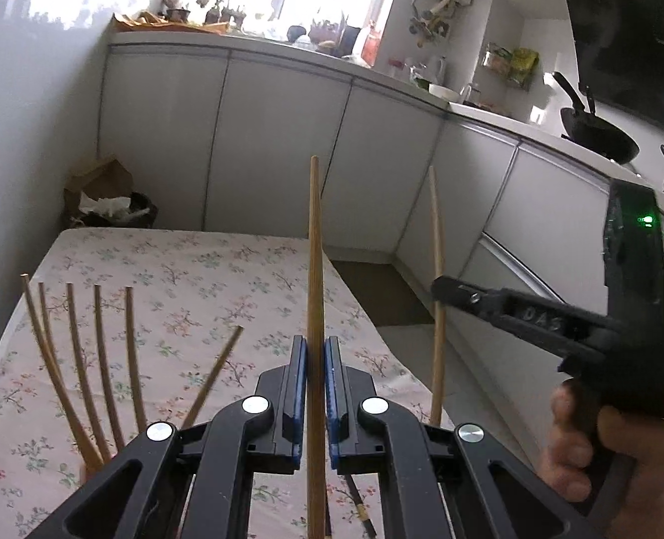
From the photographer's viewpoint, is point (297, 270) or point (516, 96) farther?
point (516, 96)

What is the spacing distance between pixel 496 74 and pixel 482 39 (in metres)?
0.194

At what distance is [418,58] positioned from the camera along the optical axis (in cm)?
133.5

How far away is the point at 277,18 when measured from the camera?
1142 millimetres

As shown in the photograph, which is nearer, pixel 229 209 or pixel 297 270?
pixel 297 270

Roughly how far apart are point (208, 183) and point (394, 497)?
1.021 m

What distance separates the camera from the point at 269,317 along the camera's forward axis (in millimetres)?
460

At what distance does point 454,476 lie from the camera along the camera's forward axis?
62mm

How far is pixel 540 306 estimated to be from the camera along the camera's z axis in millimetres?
109

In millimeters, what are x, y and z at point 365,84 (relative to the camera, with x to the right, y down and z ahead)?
(118, -614, 889)

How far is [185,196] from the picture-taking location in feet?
3.015

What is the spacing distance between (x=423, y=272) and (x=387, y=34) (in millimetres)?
1235

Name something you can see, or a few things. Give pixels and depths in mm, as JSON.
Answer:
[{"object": "white cabinets", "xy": [278, 144], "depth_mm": 924}, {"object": "floral tablecloth", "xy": [198, 264], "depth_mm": 513}]

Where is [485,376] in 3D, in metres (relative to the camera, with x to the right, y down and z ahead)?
(0.486, 0.335, 0.840)

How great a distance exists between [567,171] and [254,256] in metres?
0.796

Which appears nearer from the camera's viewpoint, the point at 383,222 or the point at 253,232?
the point at 253,232

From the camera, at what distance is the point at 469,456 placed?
60 millimetres

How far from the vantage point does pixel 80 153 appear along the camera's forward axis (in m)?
0.612
